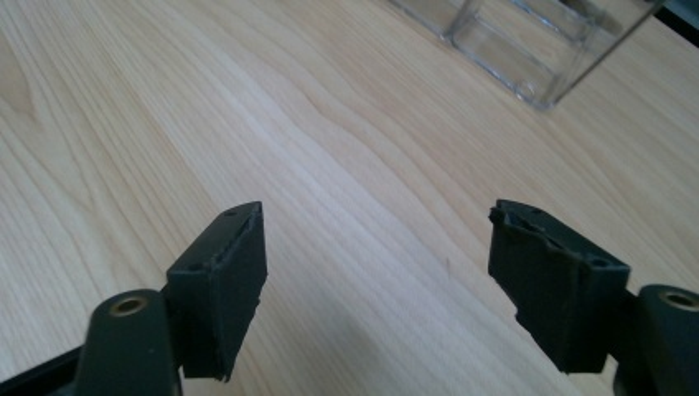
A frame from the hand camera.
### Estimate the distance between the camera and point column 83, row 83. Use a full sentence.
The range from the camera to point column 83, row 83 is 0.158 meters.

### What distance is point column 663, row 177 from the camera at? Use a full sentence.
The distance from the camera to point column 663, row 177 is 0.229 meters.

### Distance of point column 89, row 121 from camera < 0.07 meters? (yes/no)
No

